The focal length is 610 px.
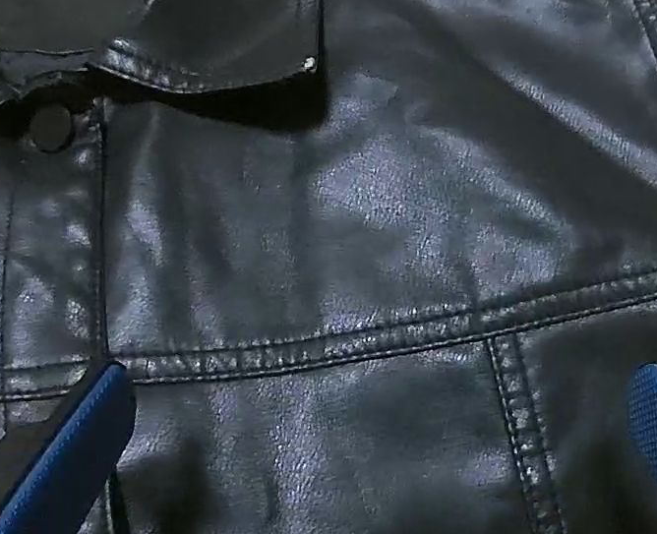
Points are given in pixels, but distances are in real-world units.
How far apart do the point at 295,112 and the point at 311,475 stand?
10.7cm

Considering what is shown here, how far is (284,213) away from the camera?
0.172 m

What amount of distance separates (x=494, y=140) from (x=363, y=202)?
46 millimetres

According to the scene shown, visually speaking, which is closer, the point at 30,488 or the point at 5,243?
the point at 30,488

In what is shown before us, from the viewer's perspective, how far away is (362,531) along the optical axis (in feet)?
0.456

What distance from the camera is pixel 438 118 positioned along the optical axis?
18.3 cm

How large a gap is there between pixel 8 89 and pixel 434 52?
143mm

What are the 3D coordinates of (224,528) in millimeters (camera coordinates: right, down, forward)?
(-26, 64, 137)

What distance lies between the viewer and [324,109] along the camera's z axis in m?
0.185

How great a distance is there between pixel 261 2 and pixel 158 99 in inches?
1.82

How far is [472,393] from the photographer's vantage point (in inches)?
6.02

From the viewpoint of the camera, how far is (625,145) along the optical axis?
176mm

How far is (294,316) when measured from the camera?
161 mm

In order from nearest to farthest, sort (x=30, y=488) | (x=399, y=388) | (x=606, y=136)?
(x=30, y=488)
(x=399, y=388)
(x=606, y=136)

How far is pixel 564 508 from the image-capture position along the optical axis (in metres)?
0.140

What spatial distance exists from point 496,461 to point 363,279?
0.061 meters

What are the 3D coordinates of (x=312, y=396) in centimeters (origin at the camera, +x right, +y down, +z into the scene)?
(-0.4, 3.3, 15.3)

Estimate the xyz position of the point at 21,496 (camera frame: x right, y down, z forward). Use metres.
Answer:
(-0.044, 0.034, 0.075)

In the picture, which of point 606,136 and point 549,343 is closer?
point 549,343

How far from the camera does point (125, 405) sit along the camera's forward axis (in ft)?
0.379

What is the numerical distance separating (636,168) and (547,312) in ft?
0.193

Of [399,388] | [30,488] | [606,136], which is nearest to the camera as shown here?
[30,488]

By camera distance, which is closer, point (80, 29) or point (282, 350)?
point (282, 350)
